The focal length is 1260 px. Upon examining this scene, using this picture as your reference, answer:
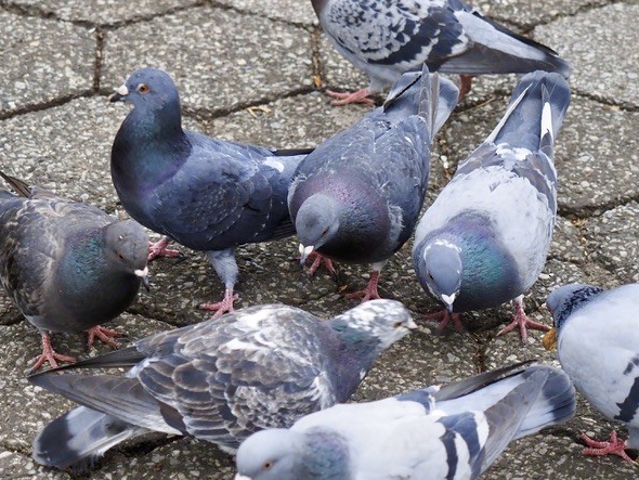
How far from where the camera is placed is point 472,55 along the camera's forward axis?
184 inches

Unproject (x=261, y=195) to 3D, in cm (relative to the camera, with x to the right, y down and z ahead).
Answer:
(-19, -14, 403)

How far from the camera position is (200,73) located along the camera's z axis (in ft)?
16.4

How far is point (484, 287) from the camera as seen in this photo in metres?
3.78

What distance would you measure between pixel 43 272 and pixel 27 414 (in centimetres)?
42

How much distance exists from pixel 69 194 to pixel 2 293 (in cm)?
56

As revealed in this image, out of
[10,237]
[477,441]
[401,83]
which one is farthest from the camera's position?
[401,83]

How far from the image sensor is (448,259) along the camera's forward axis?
370 centimetres

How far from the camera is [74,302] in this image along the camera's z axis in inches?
144

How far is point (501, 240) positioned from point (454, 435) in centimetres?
84

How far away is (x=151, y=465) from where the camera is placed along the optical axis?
3.53 meters

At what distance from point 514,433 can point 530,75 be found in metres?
1.57

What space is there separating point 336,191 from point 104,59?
5.13 feet

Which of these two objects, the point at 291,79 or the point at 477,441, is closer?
the point at 477,441

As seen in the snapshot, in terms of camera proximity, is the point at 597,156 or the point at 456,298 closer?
the point at 456,298

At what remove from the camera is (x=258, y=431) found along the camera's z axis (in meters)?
3.21

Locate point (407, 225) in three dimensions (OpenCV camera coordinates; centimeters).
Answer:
(28, -4, 405)

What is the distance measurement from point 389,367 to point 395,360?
0.04 meters

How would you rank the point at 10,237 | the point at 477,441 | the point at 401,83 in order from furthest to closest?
the point at 401,83, the point at 10,237, the point at 477,441

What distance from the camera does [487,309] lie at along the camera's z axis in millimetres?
4075

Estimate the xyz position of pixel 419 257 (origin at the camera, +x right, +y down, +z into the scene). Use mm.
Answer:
(304, 53, 3828)

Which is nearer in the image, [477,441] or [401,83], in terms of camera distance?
[477,441]

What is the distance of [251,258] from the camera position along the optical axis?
4.32 meters
